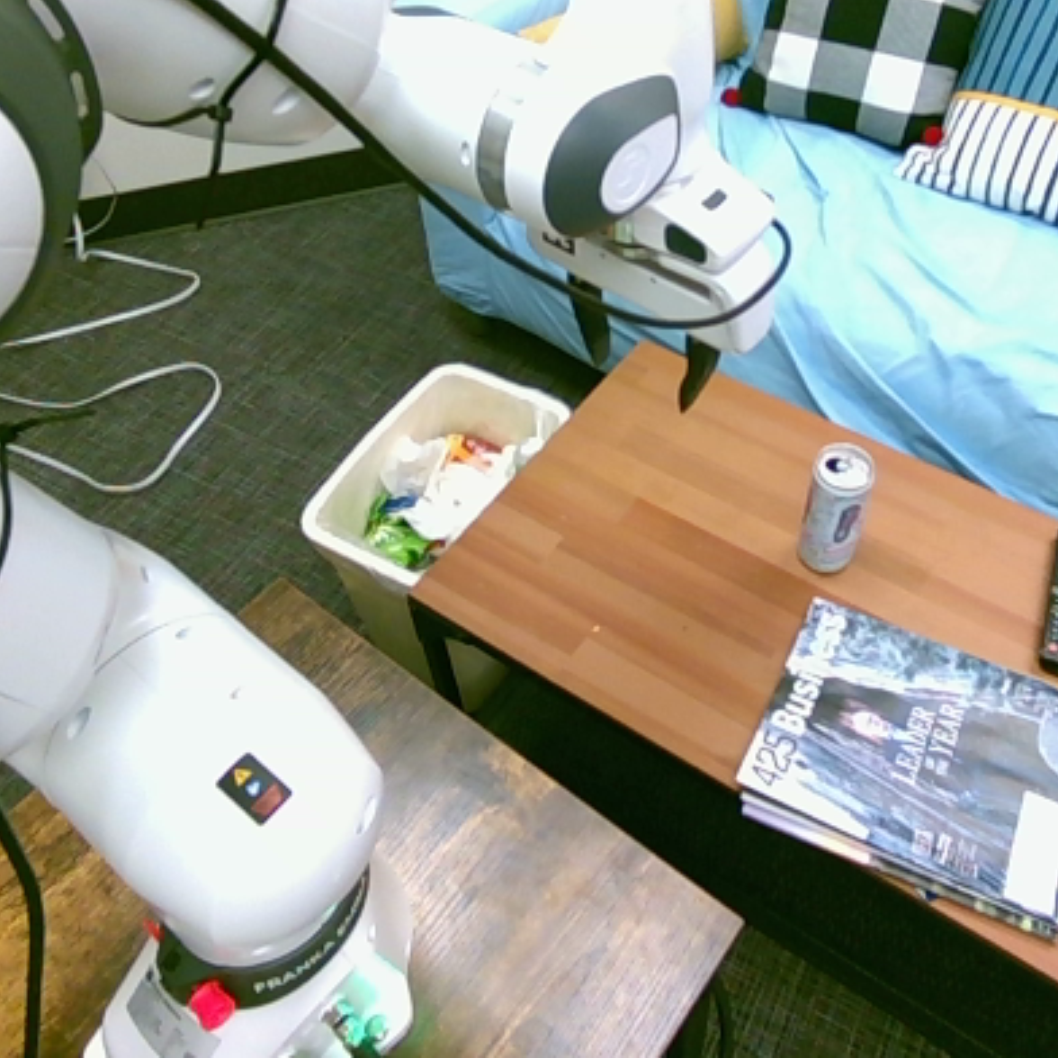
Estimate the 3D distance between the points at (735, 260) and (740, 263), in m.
0.004
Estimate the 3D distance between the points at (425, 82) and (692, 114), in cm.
16.0
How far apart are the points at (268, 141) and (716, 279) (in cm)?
35.6
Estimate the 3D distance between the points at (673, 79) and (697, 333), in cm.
21.0
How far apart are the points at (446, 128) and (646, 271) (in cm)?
20.2
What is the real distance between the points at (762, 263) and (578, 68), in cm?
19.7
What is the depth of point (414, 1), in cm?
39.6
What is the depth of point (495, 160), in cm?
57.8
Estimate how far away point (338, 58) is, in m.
0.367
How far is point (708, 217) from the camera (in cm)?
67.4
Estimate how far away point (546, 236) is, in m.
0.794
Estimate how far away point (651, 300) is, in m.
0.759
